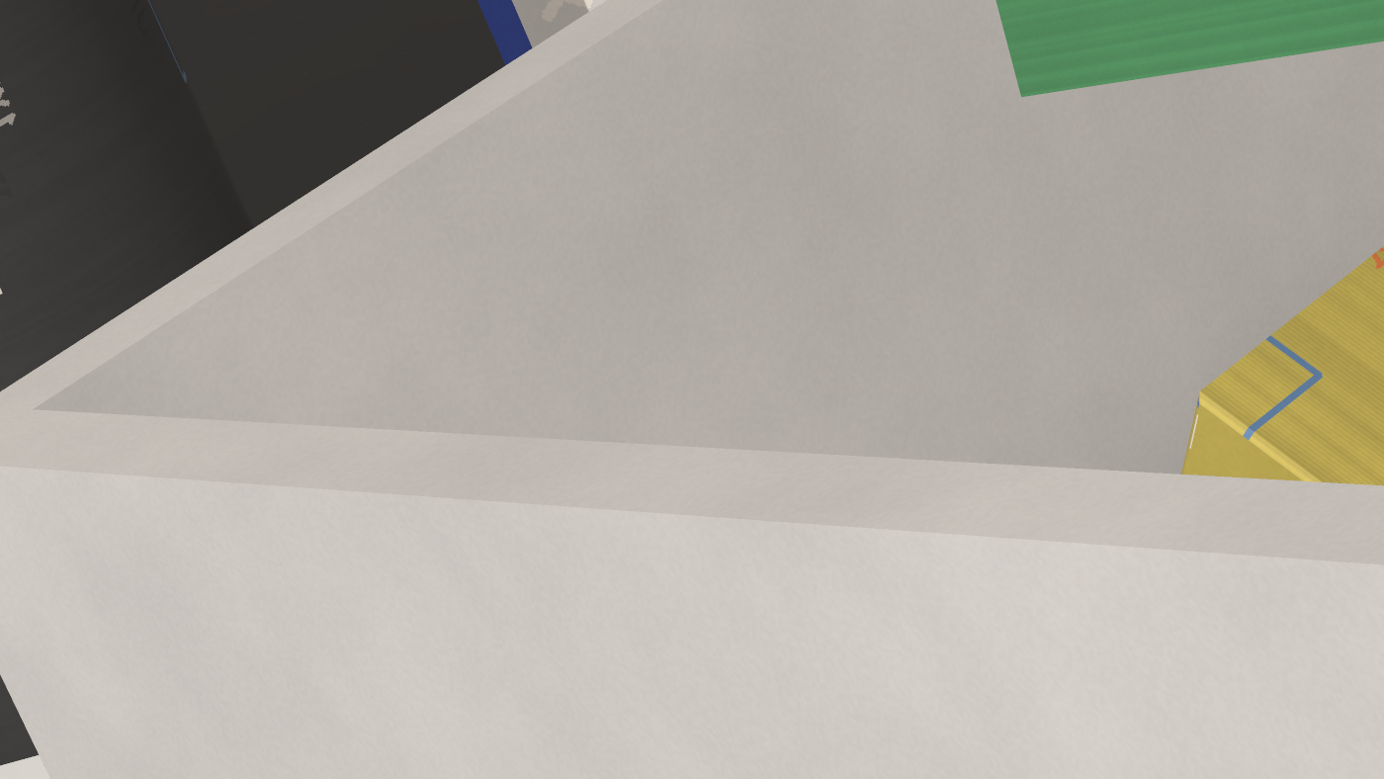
Q: How far away does pixel <787, 11> sit from the point where this was shot?
A: 81.9 cm.
Q: Not the pixel distance, the real one: how far is pixel <658, 315> from pixel <787, 11>?
A: 4.7 cm.
Q: Is the gap between the camera and pixel <1340, 262> smaller than 50 cm?
A: No.
Q: Give an estimate of the distance between pixel <1340, 262> and pixel <802, 448>.
A: 10.5 cm.
